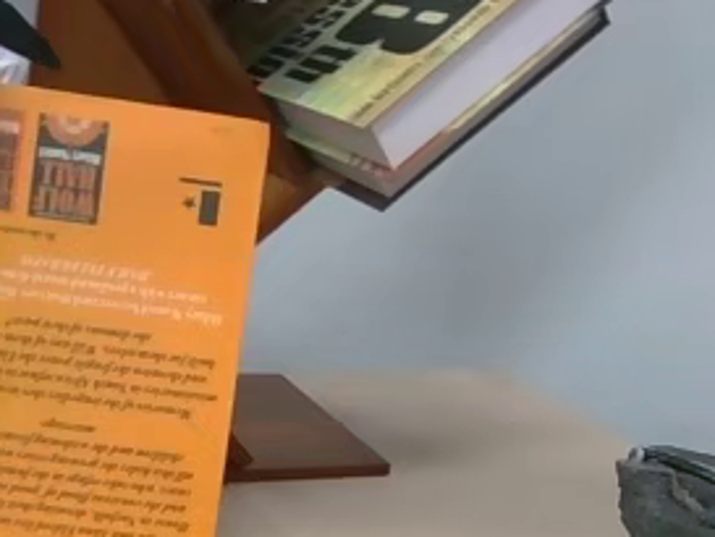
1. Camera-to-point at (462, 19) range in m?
It's roughly 0.520 m from the lens.
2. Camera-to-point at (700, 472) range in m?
It's roughly 0.091 m from the lens.
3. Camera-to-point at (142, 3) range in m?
It's roughly 0.600 m from the lens.
